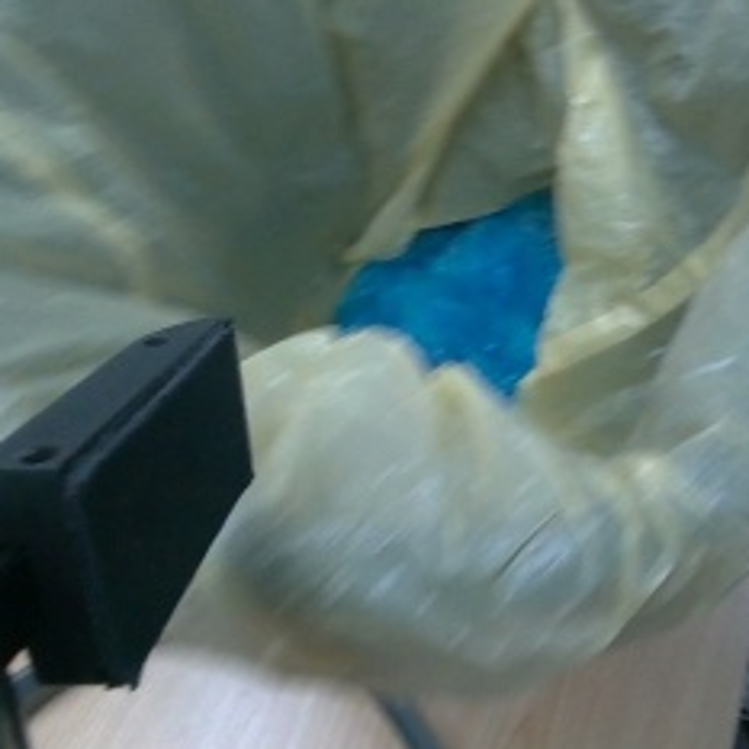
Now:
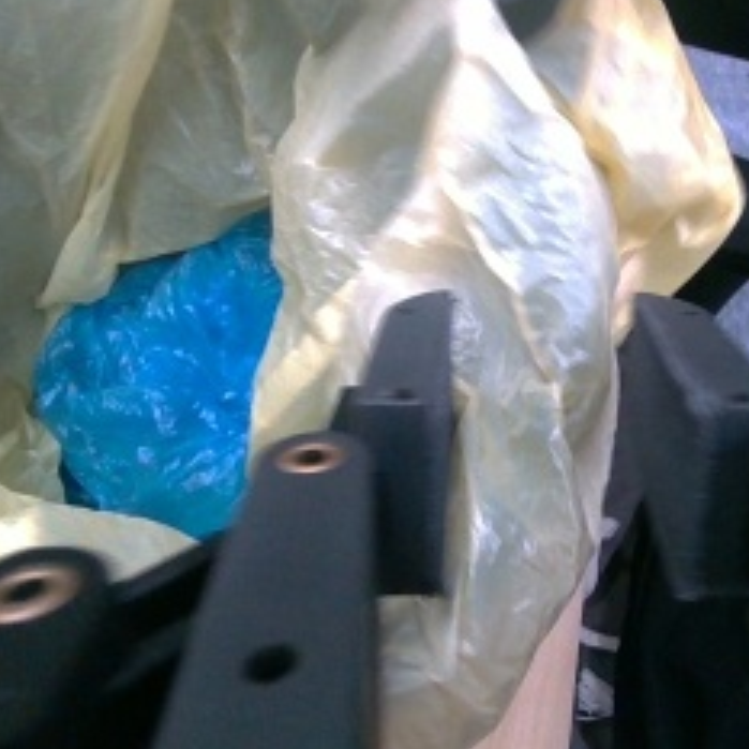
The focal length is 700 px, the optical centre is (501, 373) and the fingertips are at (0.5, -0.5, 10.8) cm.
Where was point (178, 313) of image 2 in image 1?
[460, 272]
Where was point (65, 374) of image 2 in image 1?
[361, 316]
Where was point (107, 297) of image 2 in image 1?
[402, 256]
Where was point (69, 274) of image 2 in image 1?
[379, 235]
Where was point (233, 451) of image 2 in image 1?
[495, 391]
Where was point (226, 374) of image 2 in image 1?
[494, 327]
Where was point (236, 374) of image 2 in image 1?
[502, 327]
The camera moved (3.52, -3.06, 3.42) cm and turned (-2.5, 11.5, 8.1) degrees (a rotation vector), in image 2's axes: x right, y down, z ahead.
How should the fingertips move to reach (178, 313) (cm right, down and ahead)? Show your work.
In image 1: (460, 272)
Lens distortion: small
Without the rotation = (460, 272) rotated by (2.5, -11.5, -8.1) degrees = (298, 254)
Disparity in x = 298 - 178 = 120 px
Pixels from centre = 298 - 501 = -203 px
Depth = (focal length × move right - pixels from centre × move ahead) / disparity = (700 × 3.52 - (-203) × 3.42) / 120 = (2464 - (-694.26)) / 120 = 3158.26 / 120 = 26.3 cm
Right of the camera = (x - centre x) × depth / focal length = (178 - 501) × 26.3 / 700 = -12.1 cm
Down from the camera = (y - centre y) × depth / focal length = (313 - 373) × 26.3 / 700 = -2.3 cm
From the fingertips = (right, down, depth) - fingertips = (-12.1, -2.3, 26.3) - (0.5, -0.5, 10.8) = (-12.6, -1.8, 15.5) cm
Would the fingertips close on that exact spot? no
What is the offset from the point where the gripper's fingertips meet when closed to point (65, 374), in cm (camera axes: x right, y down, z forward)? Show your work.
In image 1: (361, 316)
Lens distortion: small
Without the rotation = (361, 316) rotated by (2.5, -11.5, -8.1) degrees = (197, 313)
Disparity in x = 197 - 65 = 132 px
Pixels from centre = 197 - 501 = -304 px
Depth = (focal length × move right - pixels from centre × move ahead) / disparity = (700 × 3.52 - (-304) × 3.42) / 132 = (2464 - (-1039.68)) / 132 = 3503.68 / 132 = 26.5 cm
Right of the camera = (x - centre x) × depth / focal length = (65 - 501) × 26.5 / 700 = -16.5 cm
Down from the camera = (y - centre y) × depth / focal length = (374 - 373) × 26.5 / 700 = 0.0 cm
From the fingertips = (right, down, depth) - fingertips = (-16.5, 0.0, 26.5) - (0.5, -0.5, 10.8) = (-17.0, 0.5, 15.7) cm
Would the fingertips close on that exact spot? no
